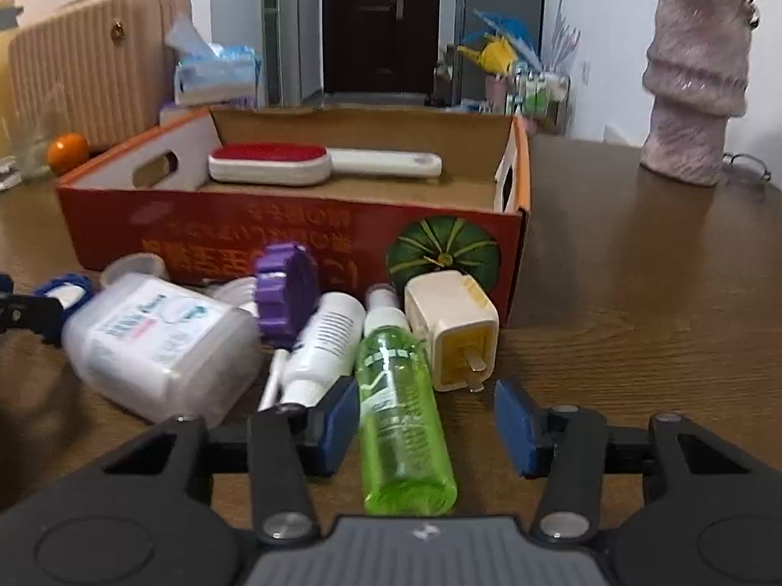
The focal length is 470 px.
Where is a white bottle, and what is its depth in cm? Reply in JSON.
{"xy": [325, 344], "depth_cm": 20.3}
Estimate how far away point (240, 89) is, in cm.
50.0
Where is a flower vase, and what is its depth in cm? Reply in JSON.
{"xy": [696, 84], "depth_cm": 43.0}
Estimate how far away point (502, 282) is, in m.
0.243
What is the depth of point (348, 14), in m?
4.130
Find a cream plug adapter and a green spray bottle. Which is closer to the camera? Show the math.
Cream plug adapter: at (455, 332), depth ≈ 19.7 cm
Green spray bottle: at (404, 420), depth ≈ 16.2 cm
Depths: 16.2 < 19.7
Answer: green spray bottle
